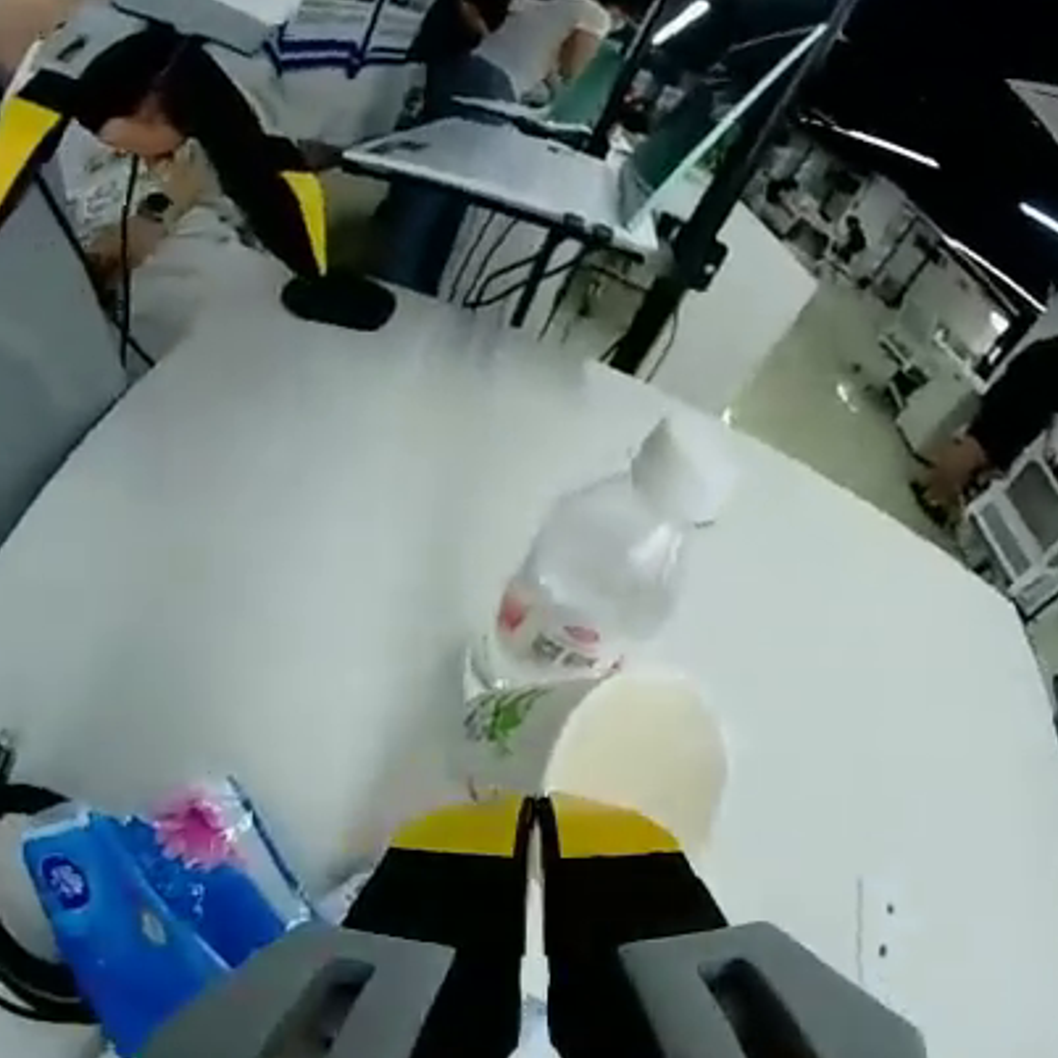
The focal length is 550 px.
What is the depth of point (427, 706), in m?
0.26
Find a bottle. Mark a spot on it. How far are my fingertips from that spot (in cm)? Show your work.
Where the fingertips would meet: pixel (577, 775), depth ≈ 12.8 cm
Bottle: pixel (596, 588), depth ≈ 18.2 cm
Forward = object depth - fingertip depth = 18.2 - 12.8 = 5.4 cm
Right of the fingertips ≈ 1.0 cm
Down from the fingertips ≈ -4.3 cm
Distance = sqrt(forward^2 + right^2 + down^2) = sqrt(5.4^2 + 1.0^2 + (-4.3)^2) = 7.0 cm
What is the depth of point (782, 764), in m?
0.32
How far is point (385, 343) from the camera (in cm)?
42.7
